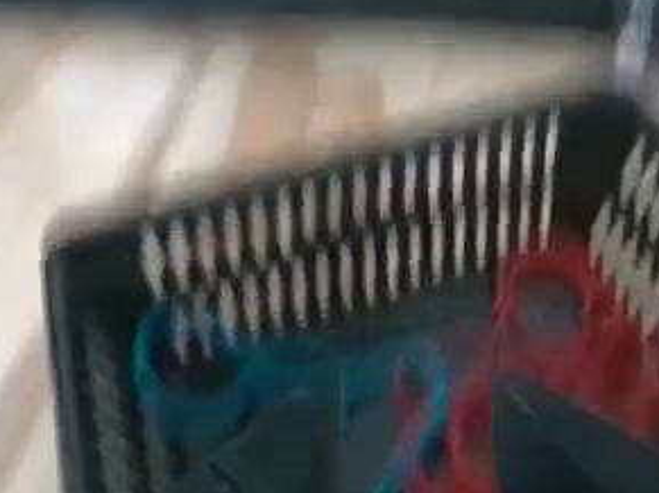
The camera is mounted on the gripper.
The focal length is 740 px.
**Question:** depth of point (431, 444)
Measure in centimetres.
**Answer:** 18.4 cm

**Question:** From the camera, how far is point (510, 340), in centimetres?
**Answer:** 20.3 cm

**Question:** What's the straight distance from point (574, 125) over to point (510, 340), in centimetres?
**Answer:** 6.1 cm

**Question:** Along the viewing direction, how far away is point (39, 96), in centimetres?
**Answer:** 30.3 cm

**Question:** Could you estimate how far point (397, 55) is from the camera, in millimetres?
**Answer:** 301 mm

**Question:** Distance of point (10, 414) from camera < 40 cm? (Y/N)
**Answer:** Y

